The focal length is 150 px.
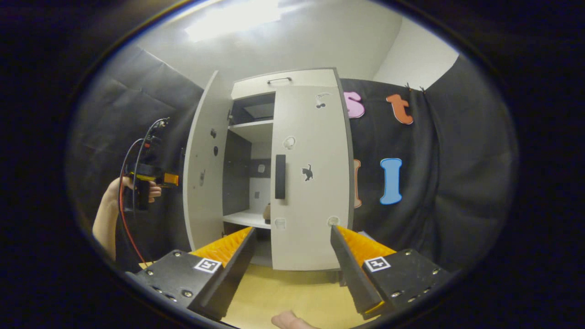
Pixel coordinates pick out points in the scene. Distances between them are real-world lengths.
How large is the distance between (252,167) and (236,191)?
20.9 centimetres

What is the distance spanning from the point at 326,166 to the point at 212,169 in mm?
400

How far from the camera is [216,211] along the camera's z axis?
0.480m

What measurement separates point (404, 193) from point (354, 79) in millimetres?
945

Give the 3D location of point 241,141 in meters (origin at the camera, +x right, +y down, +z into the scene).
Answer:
(-0.268, -0.155, 0.712)

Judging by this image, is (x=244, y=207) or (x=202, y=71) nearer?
(x=244, y=207)

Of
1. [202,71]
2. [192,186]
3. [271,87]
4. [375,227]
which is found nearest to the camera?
[192,186]

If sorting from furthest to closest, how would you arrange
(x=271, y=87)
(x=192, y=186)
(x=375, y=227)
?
(x=375, y=227)
(x=271, y=87)
(x=192, y=186)

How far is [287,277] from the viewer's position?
0.472m

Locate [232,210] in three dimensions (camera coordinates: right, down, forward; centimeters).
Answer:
(-28.2, 22.7, 61.4)

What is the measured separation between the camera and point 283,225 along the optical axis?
38.2 centimetres

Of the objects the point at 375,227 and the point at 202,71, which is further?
the point at 202,71

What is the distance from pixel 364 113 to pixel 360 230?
0.819 meters

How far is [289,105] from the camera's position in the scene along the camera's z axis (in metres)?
0.450

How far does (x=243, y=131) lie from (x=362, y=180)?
69.3cm

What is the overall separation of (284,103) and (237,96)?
0.301 m

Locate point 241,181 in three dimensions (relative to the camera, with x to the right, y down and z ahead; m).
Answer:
(-0.264, 0.079, 0.718)

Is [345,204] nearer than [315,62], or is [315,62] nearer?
[345,204]

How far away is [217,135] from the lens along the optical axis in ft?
1.652

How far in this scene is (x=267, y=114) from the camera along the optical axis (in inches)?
30.41

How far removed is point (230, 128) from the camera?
23.39 inches

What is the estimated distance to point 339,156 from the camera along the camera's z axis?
1.413 feet

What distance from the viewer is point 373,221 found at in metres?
0.725
